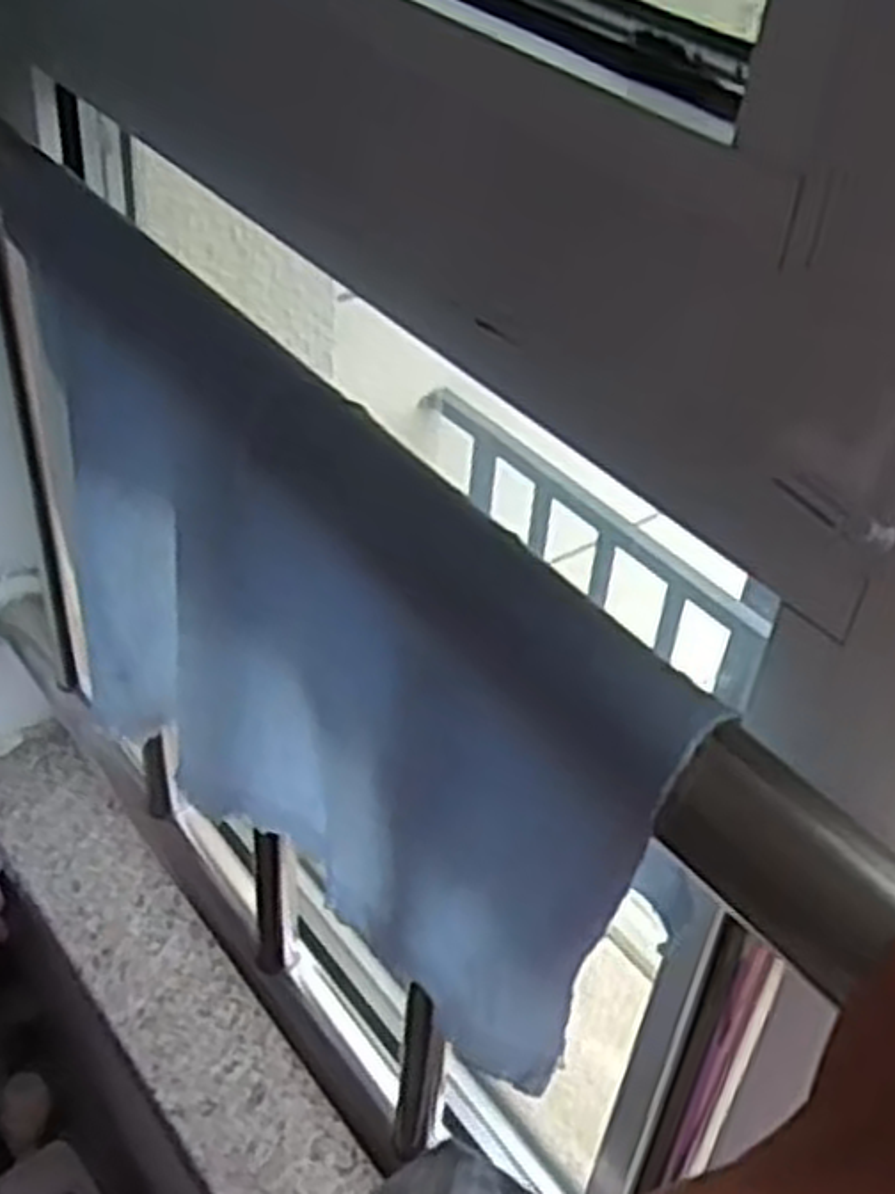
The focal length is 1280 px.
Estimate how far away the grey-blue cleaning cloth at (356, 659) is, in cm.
50.8
